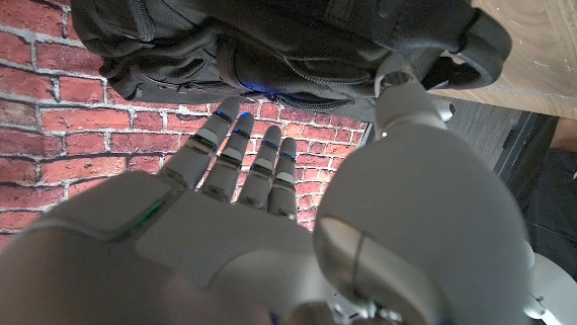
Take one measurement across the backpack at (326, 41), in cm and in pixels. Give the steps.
Actual size ≈ 41.8 cm
Edges: (82, 41), (510, 41)
Apparent size = 510 - 82 = 428 px
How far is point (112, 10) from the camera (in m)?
0.200
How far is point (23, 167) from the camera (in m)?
0.572
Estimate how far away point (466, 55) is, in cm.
14.2
